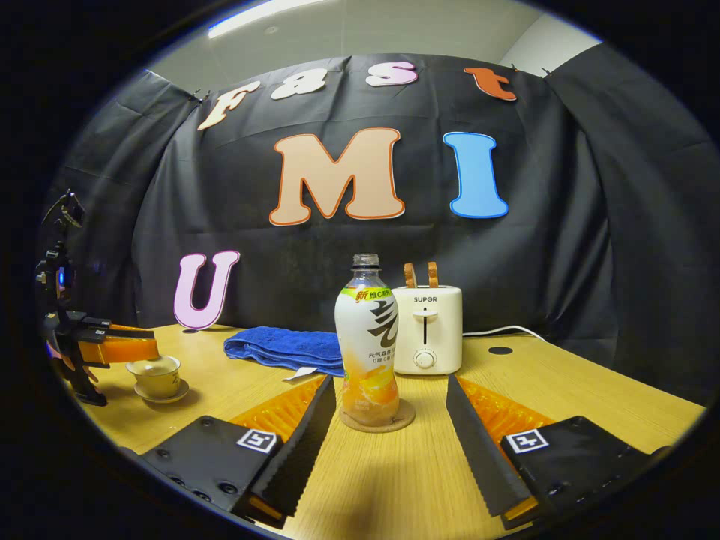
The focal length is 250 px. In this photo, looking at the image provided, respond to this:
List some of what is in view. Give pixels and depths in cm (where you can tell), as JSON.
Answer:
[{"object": "coaster", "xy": [377, 420], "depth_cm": 22.1}, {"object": "toaster", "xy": [428, 328], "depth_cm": 36.5}, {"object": "teacup", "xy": [157, 376]}, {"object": "table", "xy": [403, 480]}]

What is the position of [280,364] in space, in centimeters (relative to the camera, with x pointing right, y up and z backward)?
(-16.4, -20.7, -42.8)

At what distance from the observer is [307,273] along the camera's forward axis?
0.722 metres

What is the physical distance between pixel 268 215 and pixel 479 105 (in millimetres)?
925

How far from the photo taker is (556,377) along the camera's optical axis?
0.265 m

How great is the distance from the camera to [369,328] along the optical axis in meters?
0.216

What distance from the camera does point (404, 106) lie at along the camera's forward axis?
66.0cm

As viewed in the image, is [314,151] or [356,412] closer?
[356,412]

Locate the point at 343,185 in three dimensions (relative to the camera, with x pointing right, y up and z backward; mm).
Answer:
(-55, 274, -659)

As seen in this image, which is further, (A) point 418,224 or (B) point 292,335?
(A) point 418,224

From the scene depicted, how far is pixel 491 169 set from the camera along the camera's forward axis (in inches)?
25.97

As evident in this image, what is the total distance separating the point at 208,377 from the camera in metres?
0.335

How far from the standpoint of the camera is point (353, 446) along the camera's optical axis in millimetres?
190

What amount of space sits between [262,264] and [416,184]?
554 millimetres

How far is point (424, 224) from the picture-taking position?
2.202 feet

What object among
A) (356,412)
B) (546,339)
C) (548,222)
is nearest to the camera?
(356,412)

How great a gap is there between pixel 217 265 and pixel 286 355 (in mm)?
523

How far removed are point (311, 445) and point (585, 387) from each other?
39.3 centimetres
